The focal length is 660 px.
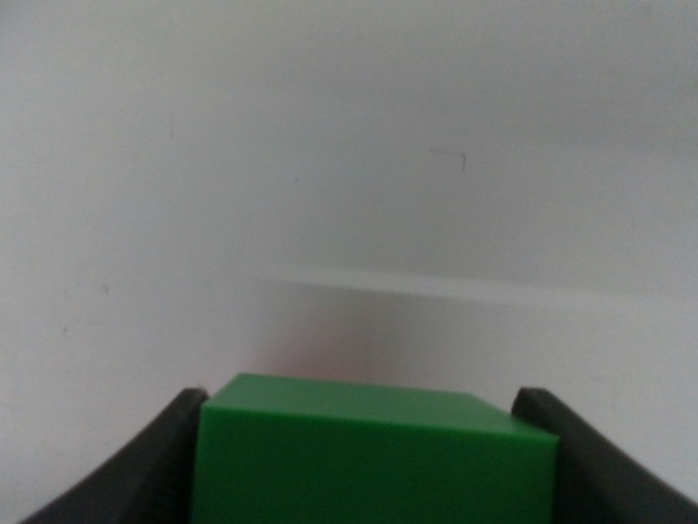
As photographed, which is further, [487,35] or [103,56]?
[487,35]

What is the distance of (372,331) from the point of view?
0.245 meters

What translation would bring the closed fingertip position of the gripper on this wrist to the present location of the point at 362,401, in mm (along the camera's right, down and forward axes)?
(3, 12, 85)

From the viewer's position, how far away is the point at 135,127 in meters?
0.244

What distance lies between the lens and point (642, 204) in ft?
0.865

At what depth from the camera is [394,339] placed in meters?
0.246

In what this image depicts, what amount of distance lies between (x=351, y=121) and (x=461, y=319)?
0.087 meters

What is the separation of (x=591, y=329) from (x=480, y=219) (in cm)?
5.9

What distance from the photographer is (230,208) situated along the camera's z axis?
0.244 meters

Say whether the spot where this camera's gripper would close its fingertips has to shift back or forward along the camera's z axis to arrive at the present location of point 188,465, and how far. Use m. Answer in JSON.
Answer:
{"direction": "back", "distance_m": 0.019}

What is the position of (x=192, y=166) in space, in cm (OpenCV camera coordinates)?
(-5.9, -3.6, 24.4)

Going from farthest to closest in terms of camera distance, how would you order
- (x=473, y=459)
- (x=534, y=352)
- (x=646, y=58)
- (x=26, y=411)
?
(x=646, y=58), (x=534, y=352), (x=26, y=411), (x=473, y=459)

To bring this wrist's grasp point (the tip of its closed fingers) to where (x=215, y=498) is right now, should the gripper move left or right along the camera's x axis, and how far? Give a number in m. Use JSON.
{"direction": "left", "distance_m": 0.023}

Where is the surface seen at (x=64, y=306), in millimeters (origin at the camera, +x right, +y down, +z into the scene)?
(-102, 16, 233)

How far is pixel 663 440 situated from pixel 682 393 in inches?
0.75

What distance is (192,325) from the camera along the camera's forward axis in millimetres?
237

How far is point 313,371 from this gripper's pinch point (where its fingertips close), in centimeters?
12.3

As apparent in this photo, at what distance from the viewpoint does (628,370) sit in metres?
0.254

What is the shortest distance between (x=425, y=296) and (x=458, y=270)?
0.054 feet

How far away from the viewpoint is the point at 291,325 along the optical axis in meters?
0.242

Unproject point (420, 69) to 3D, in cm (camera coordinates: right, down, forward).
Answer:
(2.8, -7.6, 26.1)

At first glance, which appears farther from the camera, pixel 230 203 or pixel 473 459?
pixel 230 203

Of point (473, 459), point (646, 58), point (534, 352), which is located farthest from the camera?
point (646, 58)

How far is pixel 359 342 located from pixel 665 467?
12.2cm

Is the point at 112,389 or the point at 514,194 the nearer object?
the point at 112,389

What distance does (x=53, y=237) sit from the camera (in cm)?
23.6

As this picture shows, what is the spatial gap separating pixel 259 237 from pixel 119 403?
77 mm
